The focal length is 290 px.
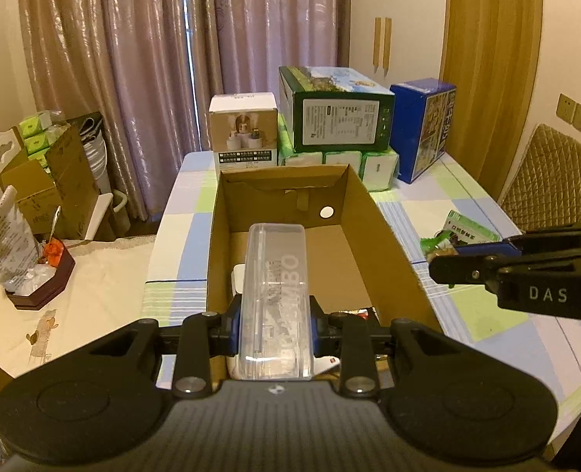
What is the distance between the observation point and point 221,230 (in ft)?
1.315

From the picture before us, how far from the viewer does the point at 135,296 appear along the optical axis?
0.707 metres

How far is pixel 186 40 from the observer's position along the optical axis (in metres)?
1.130

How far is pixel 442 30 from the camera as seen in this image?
59.9cm

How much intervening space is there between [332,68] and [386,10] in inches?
22.09

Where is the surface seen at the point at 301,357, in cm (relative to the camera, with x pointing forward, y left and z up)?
(10.9, -0.5, -4.9)

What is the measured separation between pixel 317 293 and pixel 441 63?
0.763 metres

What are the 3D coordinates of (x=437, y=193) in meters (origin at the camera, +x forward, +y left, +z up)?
(0.638, -0.360, 0.101)

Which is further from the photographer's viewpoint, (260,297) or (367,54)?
(367,54)

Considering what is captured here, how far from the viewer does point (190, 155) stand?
0.755 metres

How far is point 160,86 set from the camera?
4.223 feet

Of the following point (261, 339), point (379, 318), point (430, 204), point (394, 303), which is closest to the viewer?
point (261, 339)

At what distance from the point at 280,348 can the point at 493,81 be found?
107.7 centimetres

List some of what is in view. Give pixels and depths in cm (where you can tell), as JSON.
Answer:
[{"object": "checked desk", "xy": [431, 214], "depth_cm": 57.9}, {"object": "clear plastic case", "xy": [275, 279]}]

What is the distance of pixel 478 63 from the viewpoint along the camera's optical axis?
65.3 cm

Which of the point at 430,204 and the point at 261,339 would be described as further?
the point at 430,204

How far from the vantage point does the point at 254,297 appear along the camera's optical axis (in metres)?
0.122

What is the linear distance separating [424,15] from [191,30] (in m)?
1.063
